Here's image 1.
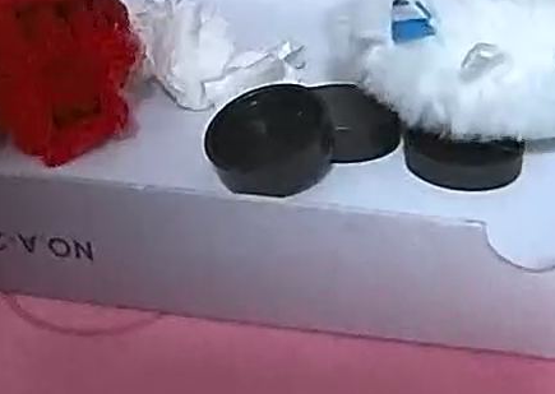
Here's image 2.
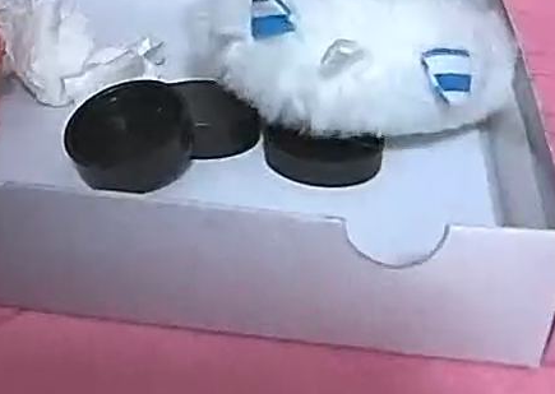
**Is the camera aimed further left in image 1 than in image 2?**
Yes

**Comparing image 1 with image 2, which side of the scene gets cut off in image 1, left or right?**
Right

